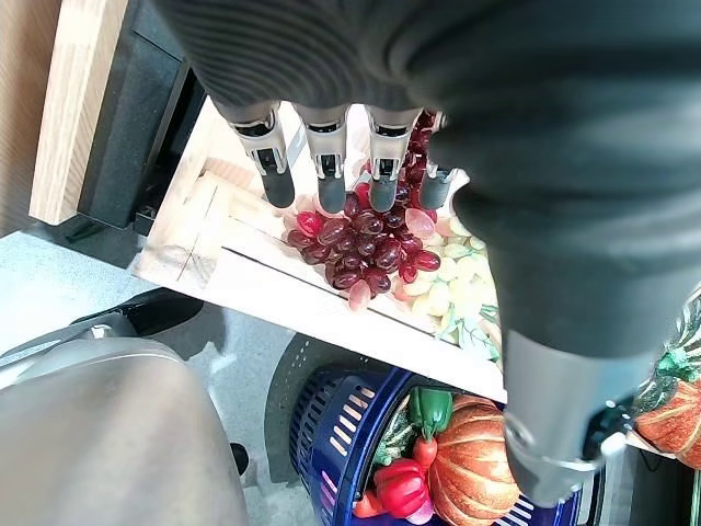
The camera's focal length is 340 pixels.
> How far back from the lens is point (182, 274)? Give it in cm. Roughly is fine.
About 21 centimeters
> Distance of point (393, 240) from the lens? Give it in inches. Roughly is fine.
About 12 inches
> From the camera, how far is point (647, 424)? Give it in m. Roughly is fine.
About 0.50 meters
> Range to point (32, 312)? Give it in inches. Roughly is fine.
About 21 inches
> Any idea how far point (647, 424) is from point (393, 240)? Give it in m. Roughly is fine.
About 0.51 meters
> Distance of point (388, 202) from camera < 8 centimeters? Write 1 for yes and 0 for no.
0
